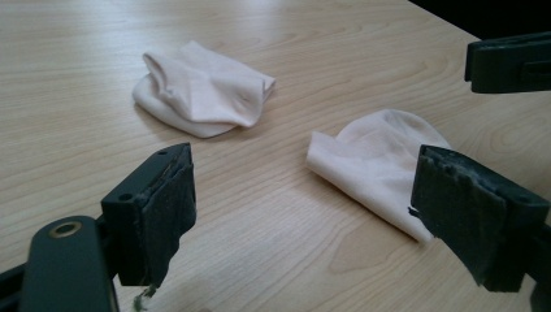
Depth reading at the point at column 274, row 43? about 298 millimetres
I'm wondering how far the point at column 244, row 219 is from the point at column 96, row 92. about 139 millimetres
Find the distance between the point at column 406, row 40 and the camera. about 383 millimetres
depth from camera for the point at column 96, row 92 about 194 millimetres
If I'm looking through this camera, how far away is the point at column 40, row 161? about 151 millimetres
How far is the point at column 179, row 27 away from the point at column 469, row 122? about 299 millimetres
